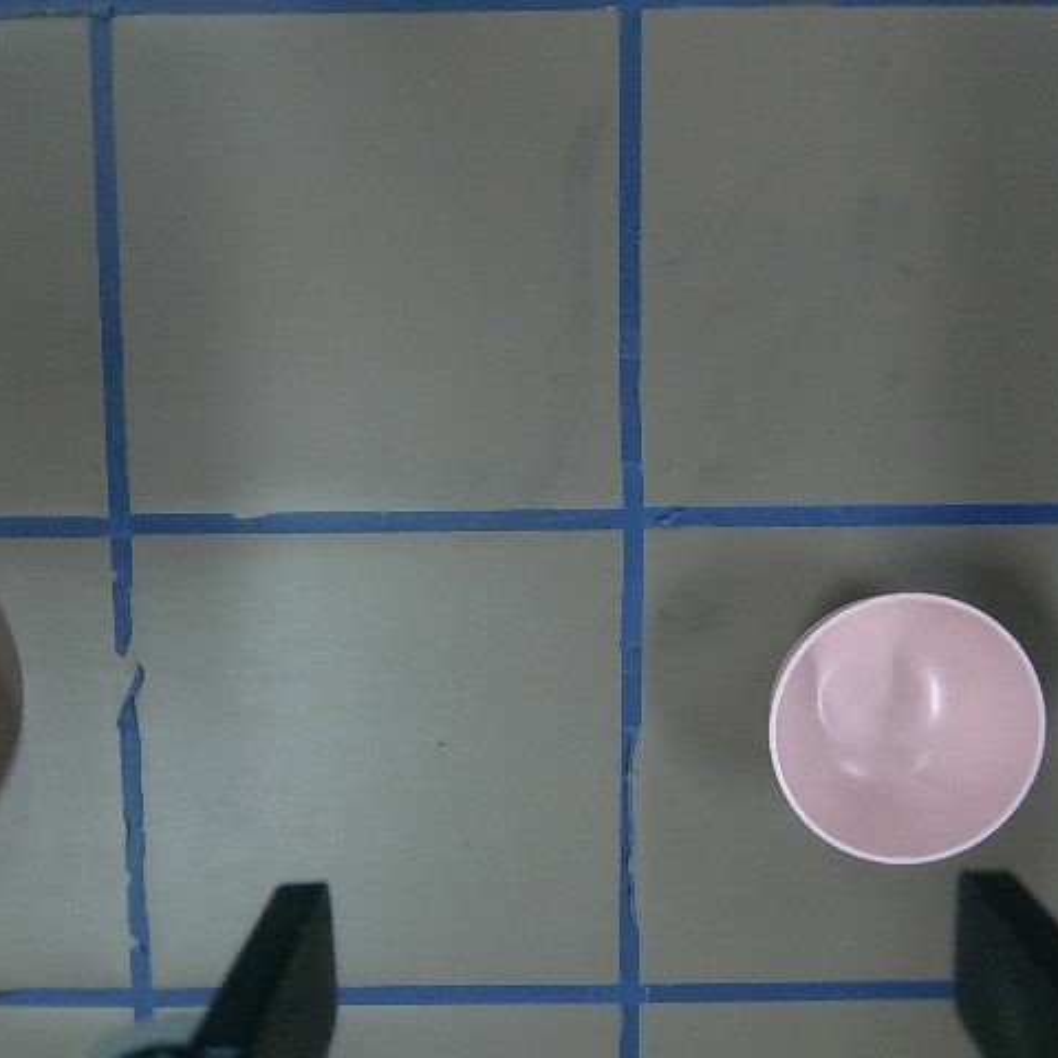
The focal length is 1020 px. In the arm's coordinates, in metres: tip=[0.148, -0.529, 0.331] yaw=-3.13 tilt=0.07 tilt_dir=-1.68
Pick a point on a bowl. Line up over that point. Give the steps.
Bowl: pixel (907, 717)
Going straight down, the gripper lands at: (588, 630)
Error right in the picture ≈ 0.151 m
Error up in the picture ≈ -0.045 m
Picture right, in the arm's axes = (cos(yaw), sin(yaw)) = (cos(-3.13), sin(-3.13)) = (-1.000, -0.012)
Picture up, in the arm's axes = (-sin(yaw), cos(yaw)) = (0.012, -1.000)
Move = error right × picture right + error up × picture up = 0.151 × (-1.000, -0.012) + (-0.045) × (0.012, -1.000) = (-0.152, 0.043) m
Goal = tip + move = (0.148, -0.529) + (-0.152, 0.043) = (-0.004, -0.486) m
Distance to move = √((-0.152)² + 0.043²) = 0.158 m
Lined up to begin with (within 0.02 m)? 0.158 ≥ 0.02, so no
